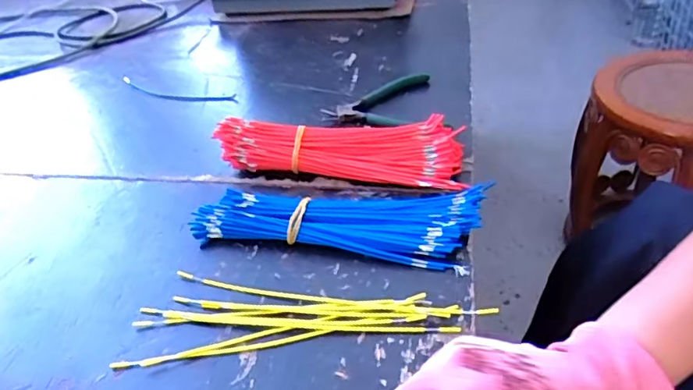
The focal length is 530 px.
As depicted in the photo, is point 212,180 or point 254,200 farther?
point 212,180

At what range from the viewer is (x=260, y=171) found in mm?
549

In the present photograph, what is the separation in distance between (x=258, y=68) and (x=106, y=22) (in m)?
0.380

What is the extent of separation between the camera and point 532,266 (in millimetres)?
1145

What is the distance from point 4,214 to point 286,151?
0.296 m

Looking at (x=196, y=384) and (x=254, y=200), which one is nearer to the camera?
(x=196, y=384)

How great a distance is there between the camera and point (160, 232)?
0.505m

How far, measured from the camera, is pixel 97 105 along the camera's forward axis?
723mm

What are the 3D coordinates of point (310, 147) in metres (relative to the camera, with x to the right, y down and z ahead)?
(-0.037, -0.048, 0.537)

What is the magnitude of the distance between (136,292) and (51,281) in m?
0.086

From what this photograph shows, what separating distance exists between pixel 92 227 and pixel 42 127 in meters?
0.242

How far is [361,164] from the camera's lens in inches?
20.59

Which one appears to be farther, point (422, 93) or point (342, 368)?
point (422, 93)

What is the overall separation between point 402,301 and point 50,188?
1.332ft

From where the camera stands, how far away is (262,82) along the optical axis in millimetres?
727

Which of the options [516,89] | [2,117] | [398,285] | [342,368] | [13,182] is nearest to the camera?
[342,368]

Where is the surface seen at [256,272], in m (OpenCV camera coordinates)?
(-0.077, 0.066, 0.453)

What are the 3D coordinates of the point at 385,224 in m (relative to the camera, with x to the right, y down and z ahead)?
(0.034, 0.025, 0.457)

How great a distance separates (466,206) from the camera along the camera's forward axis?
46.5 cm

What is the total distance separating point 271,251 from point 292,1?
54.7cm

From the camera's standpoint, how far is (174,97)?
0.727 m

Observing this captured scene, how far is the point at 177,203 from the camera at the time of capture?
53.4cm

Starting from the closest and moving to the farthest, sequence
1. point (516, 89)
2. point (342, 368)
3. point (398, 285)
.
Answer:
point (342, 368) → point (398, 285) → point (516, 89)
